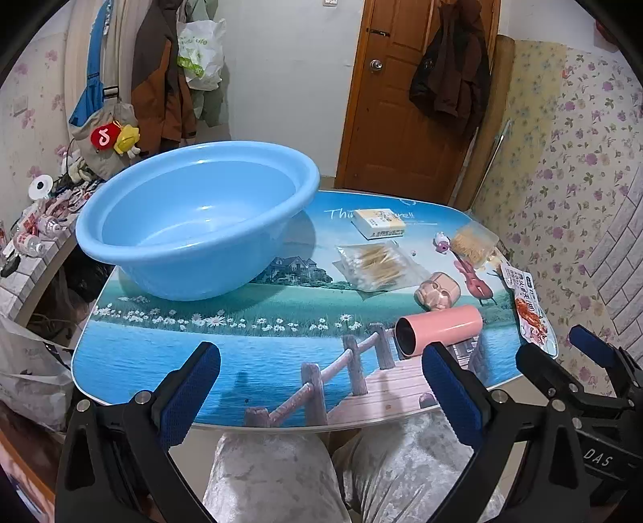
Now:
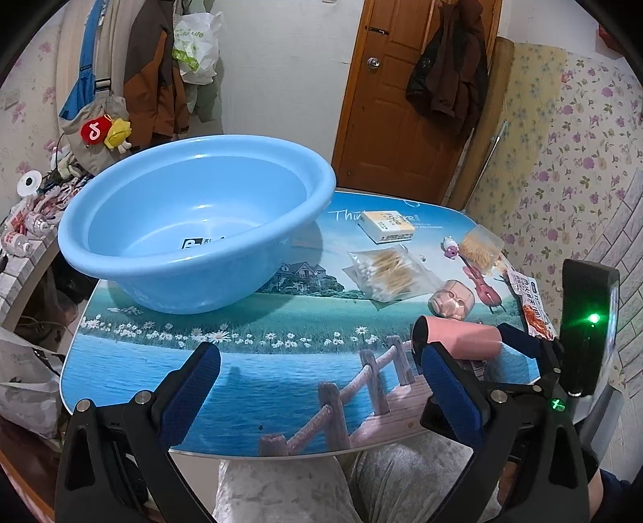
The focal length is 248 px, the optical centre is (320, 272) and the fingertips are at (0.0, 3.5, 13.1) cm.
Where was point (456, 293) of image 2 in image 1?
[440, 284]
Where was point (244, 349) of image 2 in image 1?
[237, 332]
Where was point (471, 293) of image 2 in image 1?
[457, 285]
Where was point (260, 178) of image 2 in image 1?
[257, 180]
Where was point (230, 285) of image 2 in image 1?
[226, 273]
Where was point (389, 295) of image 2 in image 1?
[374, 286]
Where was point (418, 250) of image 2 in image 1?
[410, 245]
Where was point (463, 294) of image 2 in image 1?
[447, 285]
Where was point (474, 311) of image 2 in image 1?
[460, 302]
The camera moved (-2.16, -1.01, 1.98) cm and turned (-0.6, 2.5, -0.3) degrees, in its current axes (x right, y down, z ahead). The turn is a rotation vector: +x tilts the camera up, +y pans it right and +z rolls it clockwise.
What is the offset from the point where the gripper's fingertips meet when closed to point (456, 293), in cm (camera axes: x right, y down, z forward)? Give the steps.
Match in image 1: (440, 284)
Lens distortion: too large to triangulate
Depth by eye ≈ 22.0 cm
Right of the camera ≈ 13.6 cm
Down from the camera ≈ 2.2 cm
From the fingertips = (right, down, depth) - fingertips = (13.6, 2.2, 22.0) - (0.0, 3.5, 13.1) = (13.6, -1.3, 8.9) cm
Between the fingers? no
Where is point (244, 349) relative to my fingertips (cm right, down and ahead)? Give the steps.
Match in image 1: (237, 332)
Lens distortion: too large to triangulate
Depth by eye ≈ 17.7 cm
Right of the camera ≈ -5.8 cm
Down from the camera ≈ 5.9 cm
From the fingertips = (right, down, depth) - fingertips = (-5.8, 5.9, 17.7) - (0.0, 3.5, 13.1) = (-5.8, 2.4, 4.6) cm
Between the fingers? no
